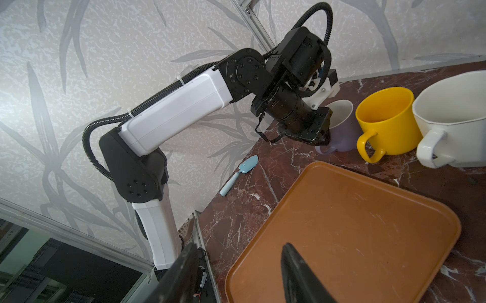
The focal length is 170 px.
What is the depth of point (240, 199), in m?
0.599
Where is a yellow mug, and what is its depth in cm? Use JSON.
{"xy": [392, 98], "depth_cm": 31.9}
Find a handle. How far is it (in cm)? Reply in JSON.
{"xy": [436, 135], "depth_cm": 22.0}
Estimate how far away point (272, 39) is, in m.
0.709
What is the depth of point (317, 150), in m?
0.477
